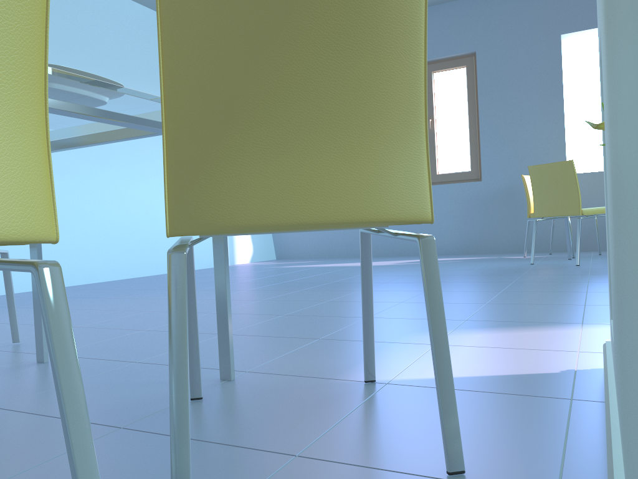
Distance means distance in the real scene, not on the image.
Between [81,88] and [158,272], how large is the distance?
4150 millimetres

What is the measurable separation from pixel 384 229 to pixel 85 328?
5.30ft

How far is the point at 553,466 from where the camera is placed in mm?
735

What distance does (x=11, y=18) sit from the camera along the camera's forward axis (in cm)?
46

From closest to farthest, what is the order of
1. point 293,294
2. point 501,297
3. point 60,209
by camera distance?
point 501,297
point 293,294
point 60,209

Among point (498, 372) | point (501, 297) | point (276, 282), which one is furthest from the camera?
point (276, 282)

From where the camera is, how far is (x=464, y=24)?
5402 millimetres

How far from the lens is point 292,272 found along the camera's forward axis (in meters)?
4.31

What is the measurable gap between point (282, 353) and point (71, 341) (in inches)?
40.2

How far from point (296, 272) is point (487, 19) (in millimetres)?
3122

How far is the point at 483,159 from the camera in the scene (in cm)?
537

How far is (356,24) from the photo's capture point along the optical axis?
2.30 feet

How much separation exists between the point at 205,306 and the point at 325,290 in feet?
2.29

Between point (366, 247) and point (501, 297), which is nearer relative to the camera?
point (366, 247)

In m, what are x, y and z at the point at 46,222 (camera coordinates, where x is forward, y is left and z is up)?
(0.50, 0.25, 0.01)

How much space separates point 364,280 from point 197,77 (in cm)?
59

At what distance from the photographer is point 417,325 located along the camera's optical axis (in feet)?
5.93

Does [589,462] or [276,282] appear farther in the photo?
[276,282]

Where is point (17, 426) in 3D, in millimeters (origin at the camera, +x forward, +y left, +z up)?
(1005, 548, -340)

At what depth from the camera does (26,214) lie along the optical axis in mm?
478

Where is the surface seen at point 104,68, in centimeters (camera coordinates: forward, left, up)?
(460, 179, 142)

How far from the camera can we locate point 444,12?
5.48 meters
